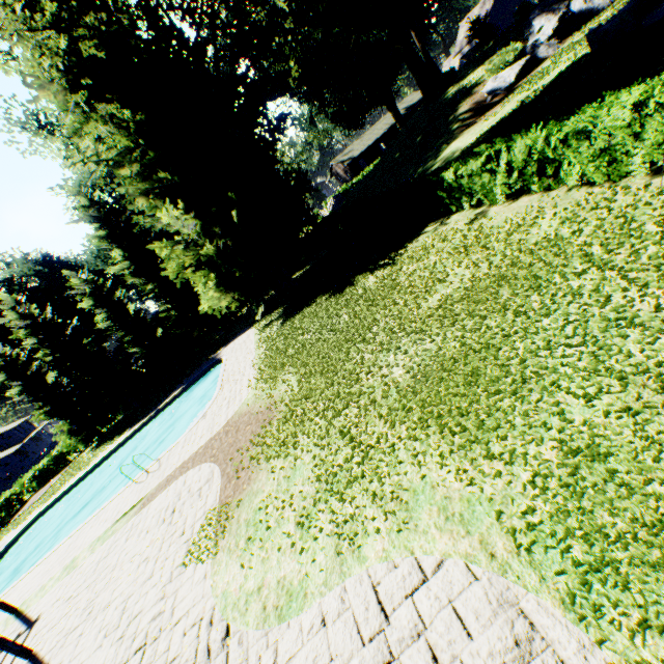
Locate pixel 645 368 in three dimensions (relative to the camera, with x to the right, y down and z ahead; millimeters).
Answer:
(3988, 468, 4219)

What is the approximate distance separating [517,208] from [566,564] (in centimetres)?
1006

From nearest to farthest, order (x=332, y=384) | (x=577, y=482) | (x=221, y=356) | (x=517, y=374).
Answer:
(x=577, y=482) < (x=517, y=374) < (x=332, y=384) < (x=221, y=356)

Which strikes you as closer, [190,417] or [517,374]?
[517,374]

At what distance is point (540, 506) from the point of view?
12.7 feet

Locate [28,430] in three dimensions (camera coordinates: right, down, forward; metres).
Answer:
(-66.90, 21.61, 73.19)

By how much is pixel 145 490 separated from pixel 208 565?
770 cm

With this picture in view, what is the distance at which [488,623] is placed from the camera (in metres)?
3.39

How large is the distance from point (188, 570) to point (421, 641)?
5881 mm

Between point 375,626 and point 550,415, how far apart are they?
3.54 metres

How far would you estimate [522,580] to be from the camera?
3477 millimetres

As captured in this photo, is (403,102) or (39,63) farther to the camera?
(403,102)

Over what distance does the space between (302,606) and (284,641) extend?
44cm

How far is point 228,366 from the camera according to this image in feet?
65.1

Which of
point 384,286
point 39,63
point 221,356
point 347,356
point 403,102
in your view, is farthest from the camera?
point 403,102

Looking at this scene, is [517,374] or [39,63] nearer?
[517,374]

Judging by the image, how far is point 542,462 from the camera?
13.7ft

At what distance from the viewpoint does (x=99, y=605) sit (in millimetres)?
8688

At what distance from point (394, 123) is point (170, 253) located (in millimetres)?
57258

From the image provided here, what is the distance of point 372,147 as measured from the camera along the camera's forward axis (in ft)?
202

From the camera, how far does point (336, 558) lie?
5.12 metres

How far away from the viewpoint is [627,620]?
2797mm

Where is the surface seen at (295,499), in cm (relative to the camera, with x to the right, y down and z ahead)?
(-75, 343, 680)
